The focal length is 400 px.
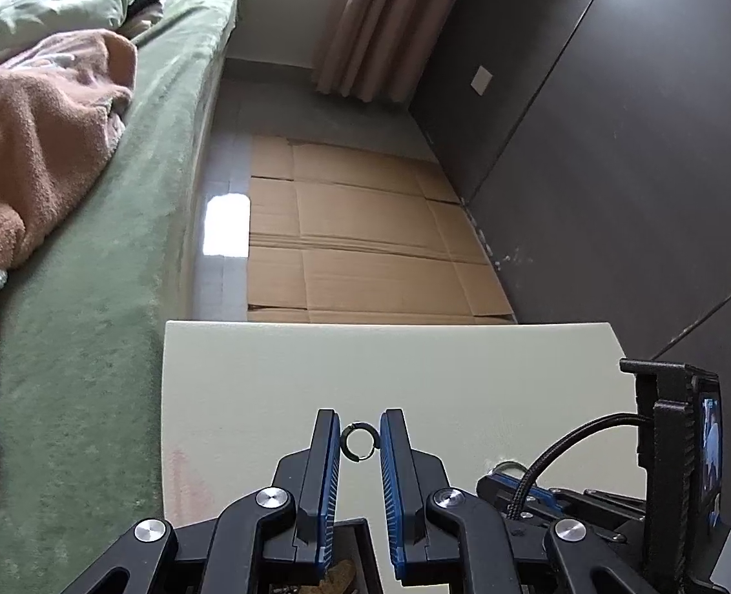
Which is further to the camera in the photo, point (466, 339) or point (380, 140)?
point (380, 140)

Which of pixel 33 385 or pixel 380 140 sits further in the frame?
pixel 380 140

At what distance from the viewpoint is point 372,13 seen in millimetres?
1151

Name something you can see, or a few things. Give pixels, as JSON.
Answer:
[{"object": "small dark ring", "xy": [358, 441]}]

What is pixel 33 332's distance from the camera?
19.2 centimetres

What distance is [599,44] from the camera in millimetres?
702

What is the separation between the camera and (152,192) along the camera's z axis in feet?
1.016

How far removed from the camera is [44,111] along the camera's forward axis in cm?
22.8

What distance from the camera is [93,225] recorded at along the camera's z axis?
0.855ft

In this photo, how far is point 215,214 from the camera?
0.922m

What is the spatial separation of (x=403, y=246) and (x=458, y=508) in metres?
1.002

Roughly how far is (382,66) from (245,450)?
1514 mm

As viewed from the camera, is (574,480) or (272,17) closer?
(574,480)

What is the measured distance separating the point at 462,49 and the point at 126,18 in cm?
117.7

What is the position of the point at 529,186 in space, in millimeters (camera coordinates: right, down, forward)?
(444, -301, 985)

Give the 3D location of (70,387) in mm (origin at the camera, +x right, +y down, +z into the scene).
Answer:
(-177, 52, 185)

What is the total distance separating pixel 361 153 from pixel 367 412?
1185mm

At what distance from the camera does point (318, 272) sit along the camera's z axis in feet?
2.978
